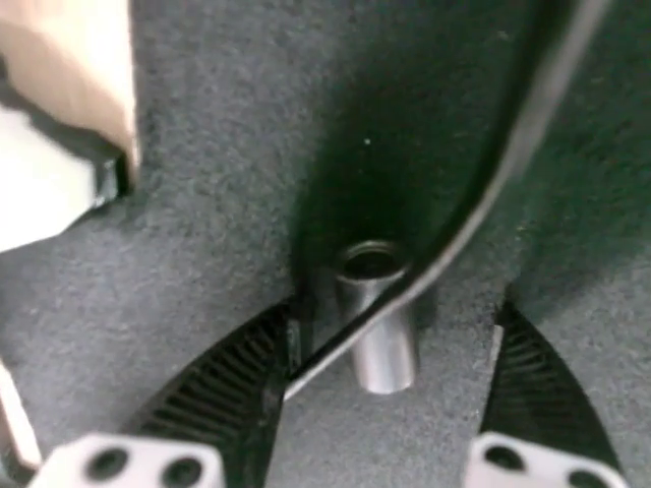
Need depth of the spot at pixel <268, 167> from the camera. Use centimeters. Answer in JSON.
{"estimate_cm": 9.7}
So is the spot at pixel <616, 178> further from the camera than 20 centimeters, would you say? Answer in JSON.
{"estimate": false}
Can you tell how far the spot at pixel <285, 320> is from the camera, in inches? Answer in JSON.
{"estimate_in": 4.3}
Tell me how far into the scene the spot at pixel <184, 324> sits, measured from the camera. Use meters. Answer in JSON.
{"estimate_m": 0.126}
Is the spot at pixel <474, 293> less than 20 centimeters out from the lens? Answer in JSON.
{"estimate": true}
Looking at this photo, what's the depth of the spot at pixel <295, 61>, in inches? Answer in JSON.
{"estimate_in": 3.4}
